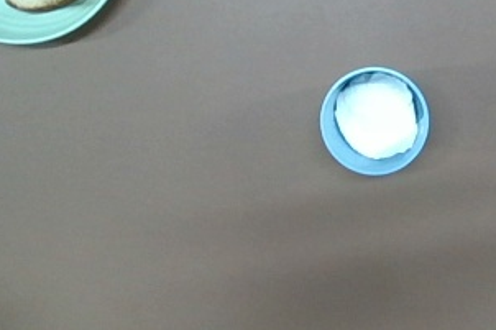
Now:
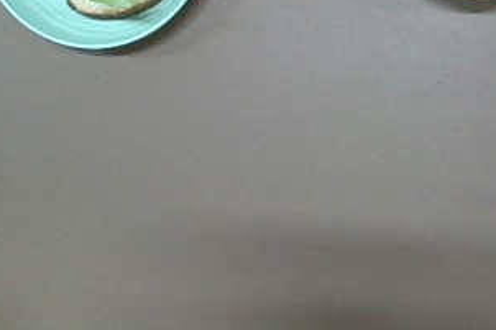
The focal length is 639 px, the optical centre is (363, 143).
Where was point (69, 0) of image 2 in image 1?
[8, 0]
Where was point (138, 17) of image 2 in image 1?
[79, 1]
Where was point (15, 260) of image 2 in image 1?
[24, 257]
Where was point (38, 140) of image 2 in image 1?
[15, 141]
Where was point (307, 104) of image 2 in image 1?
[260, 47]
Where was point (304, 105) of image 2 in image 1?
[257, 49]
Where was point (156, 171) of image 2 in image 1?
[134, 143]
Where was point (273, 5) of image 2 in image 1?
out of view
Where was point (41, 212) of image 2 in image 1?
[36, 207]
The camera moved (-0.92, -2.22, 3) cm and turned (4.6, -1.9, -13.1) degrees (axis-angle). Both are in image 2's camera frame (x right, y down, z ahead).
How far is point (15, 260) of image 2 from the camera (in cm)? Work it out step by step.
Same point in image 1: (24, 257)
Lens distortion: small
Without the rotation = (24, 257) rotated by (-4.6, 1.9, 13.1) degrees = (24, 230)
Disparity in y = 230 - 260 = -30 px
Pixels from centre = 230 - 143 = 87 px
Depth = (focal length * move down - pixels from centre * move ahead) / disparity = (639 * (-2.22) - 87 * 3) / (-30) = (-1418.58 - 261) / (-30) = -1679.58 / (-30) = 56.0 cm
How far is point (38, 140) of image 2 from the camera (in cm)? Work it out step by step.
Same point in image 1: (15, 141)
Lens distortion: small
Without the rotation = (15, 141) rotated by (-4.6, 1.9, 13.1) degrees = (46, 116)
Disparity in y = 116 - 140 = -24 px
Pixels from centre = 116 - 143 = -27 px
Depth = (focal length * move down - pixels from centre * move ahead) / disparity = (639 * (-2.22) - (-27) * 3) / (-24) = (-1418.58 - (-81)) / (-24) = -1337.58 / (-24) = 55.7 cm
